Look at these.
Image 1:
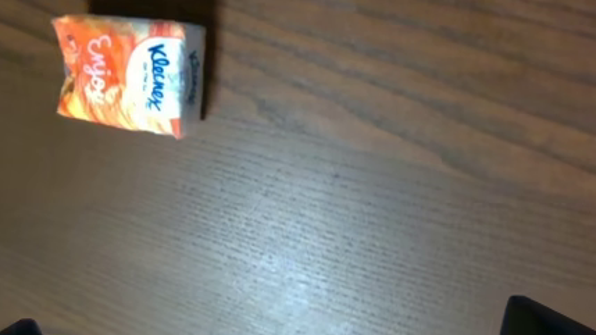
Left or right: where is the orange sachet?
left

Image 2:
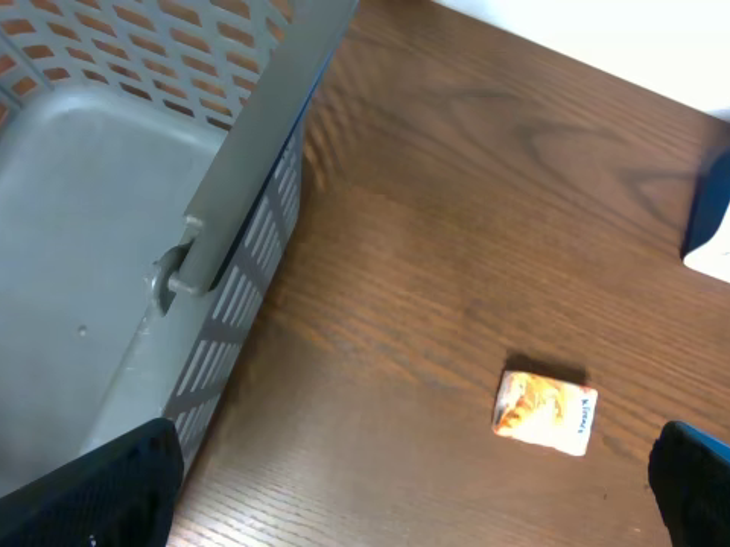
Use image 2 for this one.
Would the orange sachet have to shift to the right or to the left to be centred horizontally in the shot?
left

